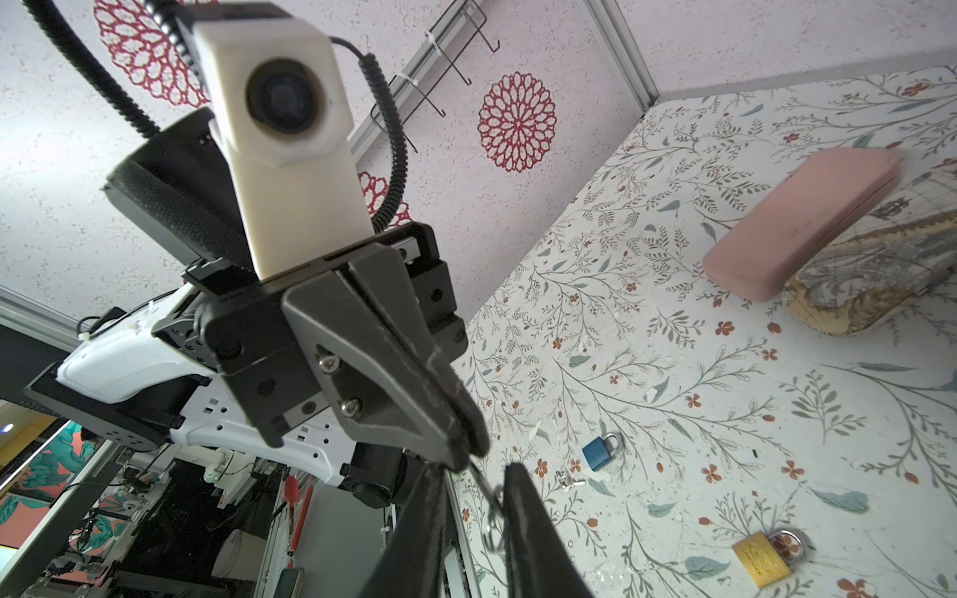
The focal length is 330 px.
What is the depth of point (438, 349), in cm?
10.1
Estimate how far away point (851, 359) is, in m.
0.266
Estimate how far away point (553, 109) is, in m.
0.690
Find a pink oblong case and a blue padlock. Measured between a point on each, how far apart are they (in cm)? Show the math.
Pink oblong case: pixel (842, 179), depth ≈ 31.3 cm
Blue padlock: pixel (596, 451), depth ≈ 36.0 cm
Offset across the image ≈ 33.7 cm
Depth offset = 36.0 − 31.3 = 4.7 cm
Total distance = √(offset across the image² + depth offset²) = √(33.7² + 4.7²) = 34.0 cm
